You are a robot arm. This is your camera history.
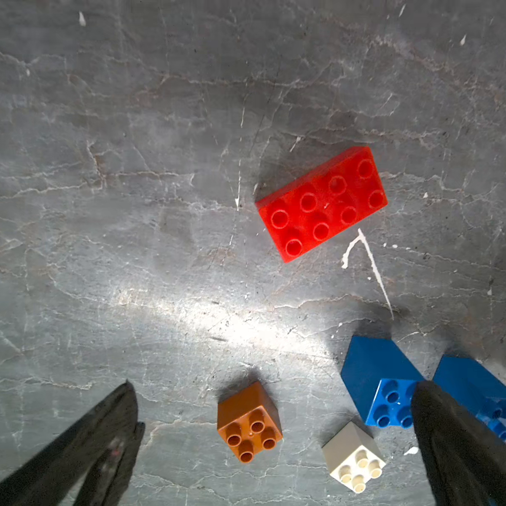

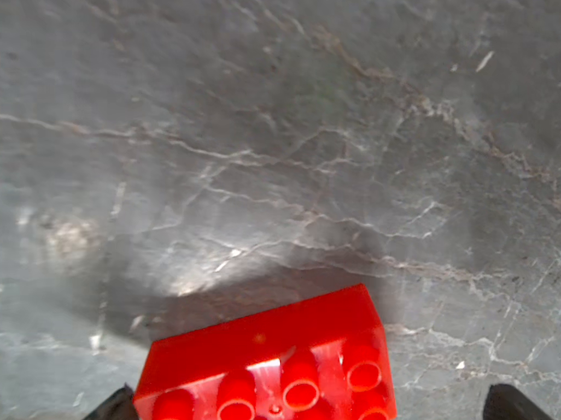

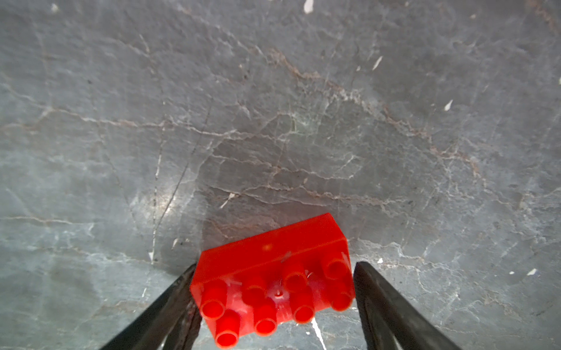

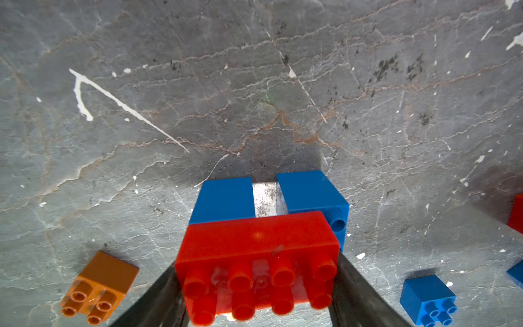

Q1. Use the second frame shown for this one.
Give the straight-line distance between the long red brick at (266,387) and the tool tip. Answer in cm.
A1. 1.5

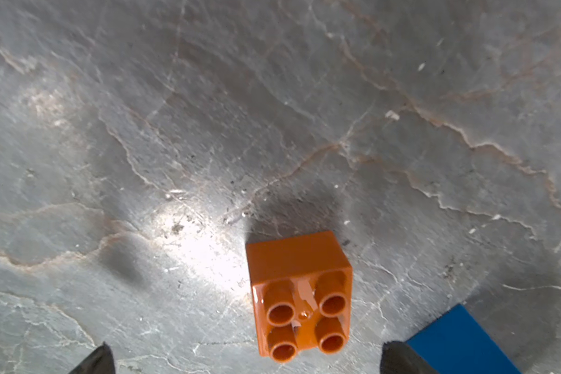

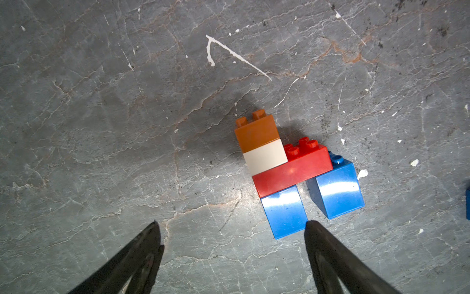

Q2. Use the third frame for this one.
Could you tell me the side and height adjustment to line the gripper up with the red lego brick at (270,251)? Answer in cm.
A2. left by 0.4 and up by 2.5

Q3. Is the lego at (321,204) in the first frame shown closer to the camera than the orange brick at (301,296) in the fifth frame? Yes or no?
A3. No.

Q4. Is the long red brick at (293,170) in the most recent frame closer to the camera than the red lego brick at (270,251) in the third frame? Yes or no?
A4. No.

